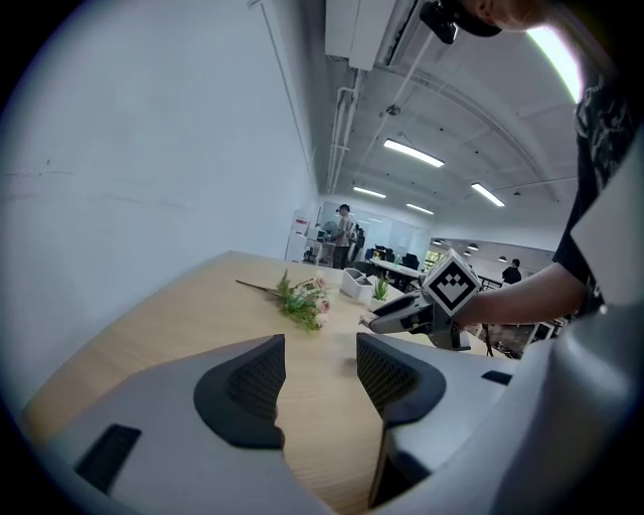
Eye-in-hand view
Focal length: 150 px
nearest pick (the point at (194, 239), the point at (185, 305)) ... the point at (185, 305)
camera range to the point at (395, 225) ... 15.5 feet
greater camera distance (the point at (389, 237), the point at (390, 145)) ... the point at (389, 237)
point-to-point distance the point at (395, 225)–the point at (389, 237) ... 1.6 feet
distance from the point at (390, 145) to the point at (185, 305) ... 11.0 feet
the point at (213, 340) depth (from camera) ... 0.7 feet
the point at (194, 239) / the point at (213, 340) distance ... 1.9 feet
